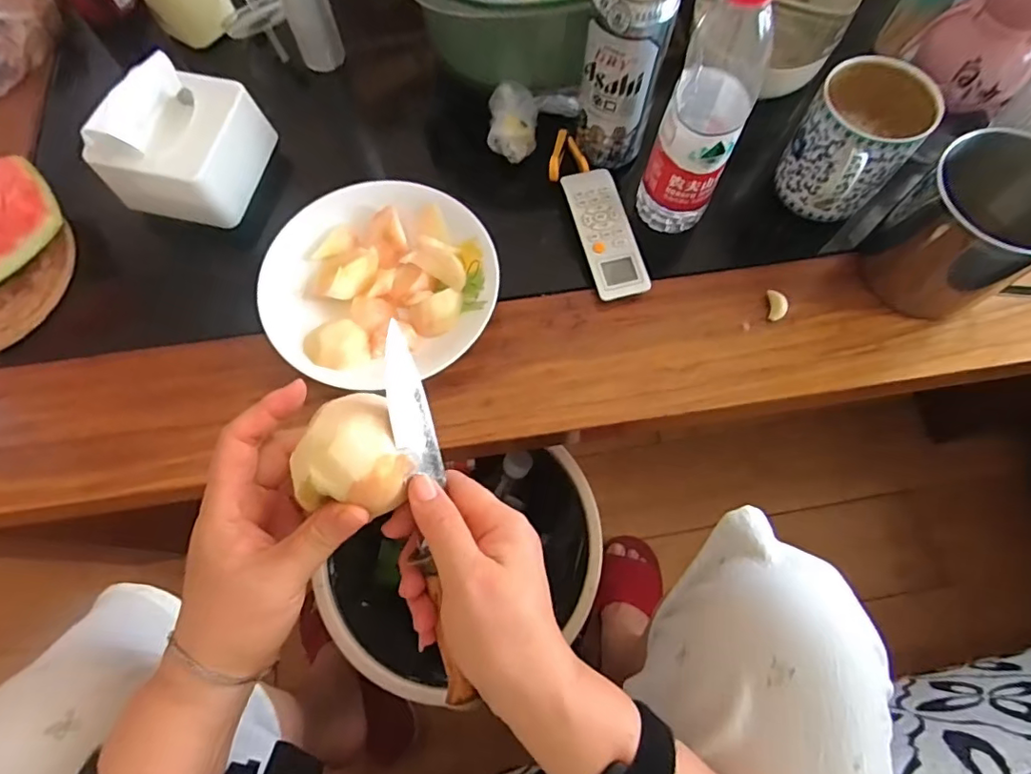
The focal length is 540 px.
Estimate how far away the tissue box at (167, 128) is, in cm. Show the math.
Edge pixels: (93, 111), (259, 183)
Actual span ≈ 15.9 cm
Apparent span = sqrt((259 - 93)^2 + (183 - 111)^2) = 181 px
Depth = focal length * actual span / apparent span = 540 * 15.9 / 181 = 47.4 cm
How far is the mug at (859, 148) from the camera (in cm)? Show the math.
Edge pixels: (916, 66), (790, 211)
Actual span ≈ 16.8 cm
Apparent span = sqrt((916 - 790)^2 + (211 - 66)^2) = 192 px
Depth = focal length * actual span / apparent span = 540 * 16.8 / 192 = 47.2 cm
